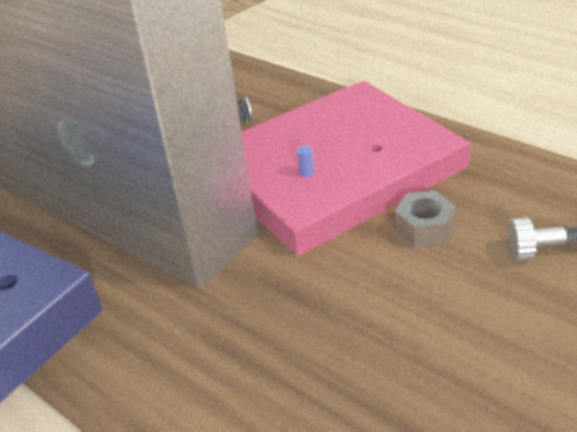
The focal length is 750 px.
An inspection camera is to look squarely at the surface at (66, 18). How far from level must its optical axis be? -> 0 deg.
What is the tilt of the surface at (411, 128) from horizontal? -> 0 deg.
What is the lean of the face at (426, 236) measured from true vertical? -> 0 deg.
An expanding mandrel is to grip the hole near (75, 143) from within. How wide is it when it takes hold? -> 0.019 metres.
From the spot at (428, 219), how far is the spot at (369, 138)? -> 0.054 metres.
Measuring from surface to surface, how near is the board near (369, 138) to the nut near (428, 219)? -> 0.007 metres.
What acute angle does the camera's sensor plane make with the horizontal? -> 51 deg.
